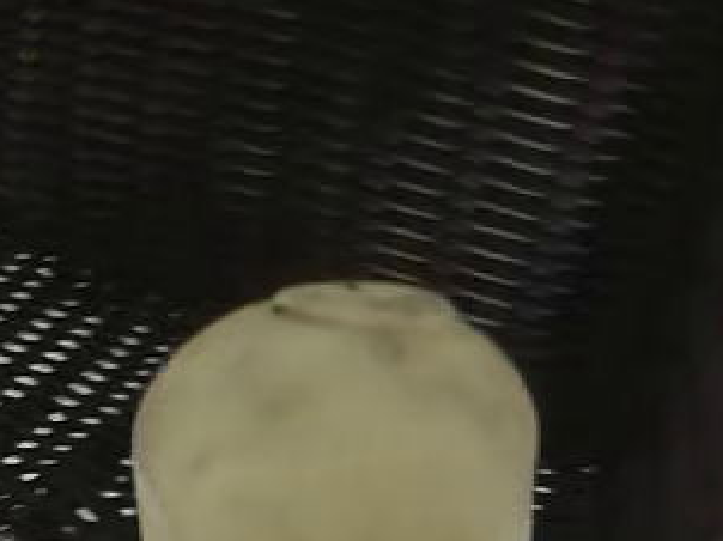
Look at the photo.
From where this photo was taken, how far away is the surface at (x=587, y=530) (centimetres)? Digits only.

28.1

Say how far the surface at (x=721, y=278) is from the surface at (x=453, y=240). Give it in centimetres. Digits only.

6.4

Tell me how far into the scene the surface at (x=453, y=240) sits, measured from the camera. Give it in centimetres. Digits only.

30.3

